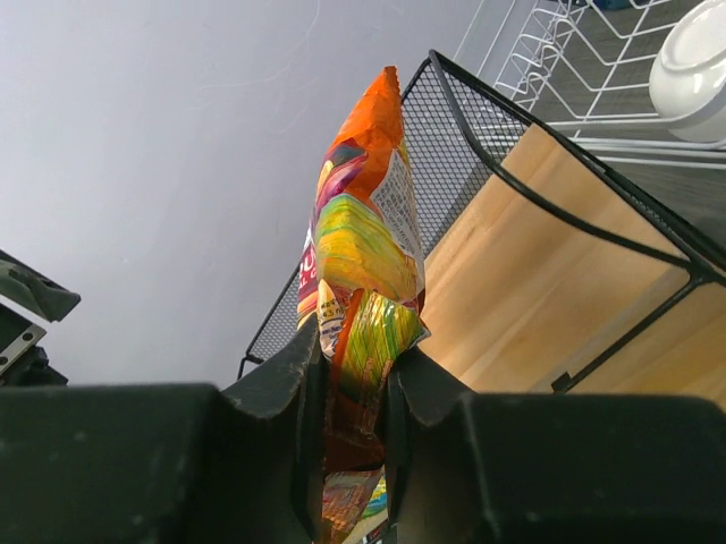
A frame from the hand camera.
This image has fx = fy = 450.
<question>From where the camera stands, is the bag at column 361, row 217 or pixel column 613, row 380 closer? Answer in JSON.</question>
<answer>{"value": "bag at column 361, row 217"}</answer>
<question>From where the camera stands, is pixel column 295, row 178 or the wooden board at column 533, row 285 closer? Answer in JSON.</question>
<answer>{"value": "wooden board at column 533, row 285"}</answer>
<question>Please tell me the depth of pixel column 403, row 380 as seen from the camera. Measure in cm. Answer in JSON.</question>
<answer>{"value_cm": 8.7}</answer>
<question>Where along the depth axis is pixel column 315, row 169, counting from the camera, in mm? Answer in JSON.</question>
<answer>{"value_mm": 681}</answer>
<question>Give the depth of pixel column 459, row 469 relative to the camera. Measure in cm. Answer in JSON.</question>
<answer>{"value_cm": 3.6}</answer>
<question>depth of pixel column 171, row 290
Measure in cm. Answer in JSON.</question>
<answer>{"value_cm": 71.6}</answer>
